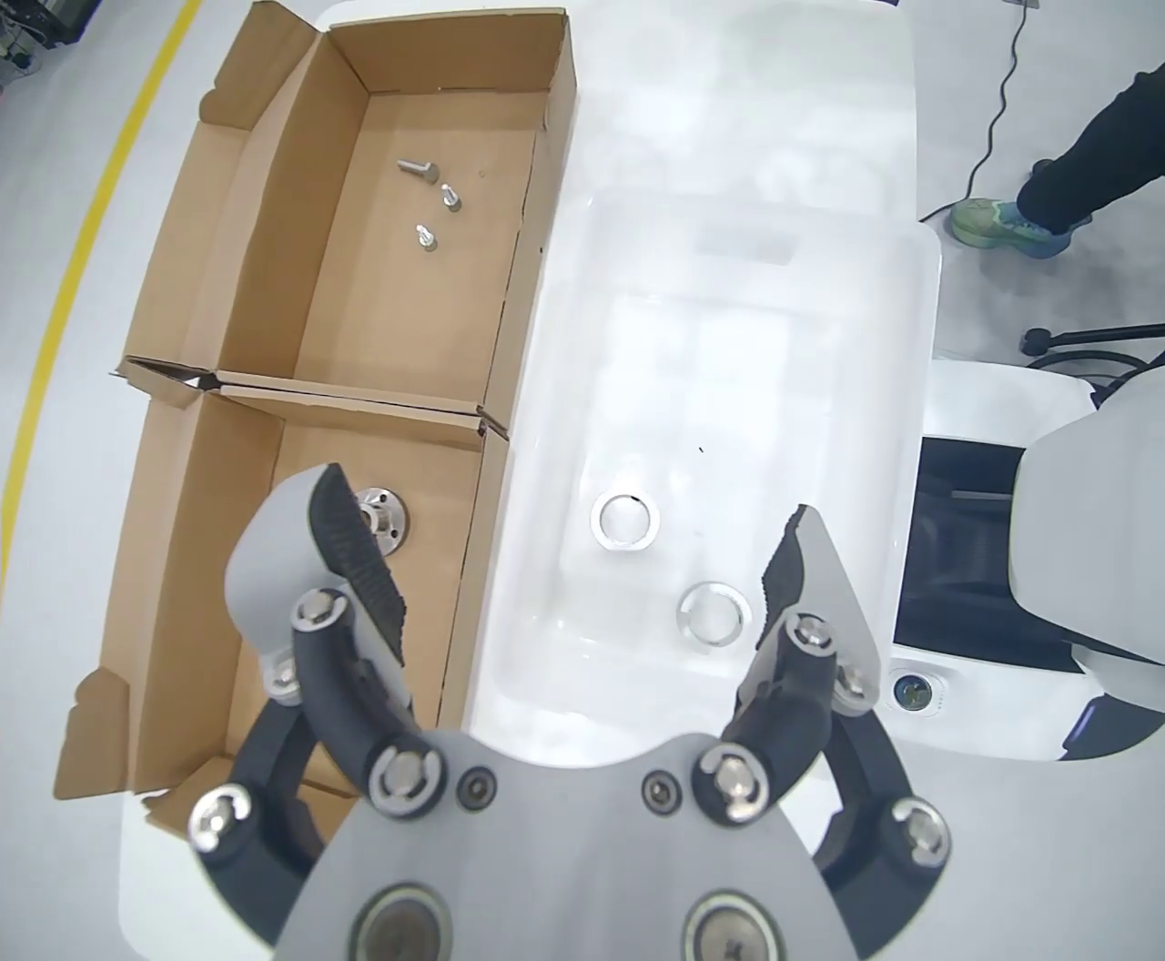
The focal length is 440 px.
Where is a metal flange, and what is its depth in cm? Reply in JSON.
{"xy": [383, 512], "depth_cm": 33.9}
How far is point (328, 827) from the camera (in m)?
0.297
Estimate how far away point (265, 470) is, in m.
0.363
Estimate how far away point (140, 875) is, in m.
0.349
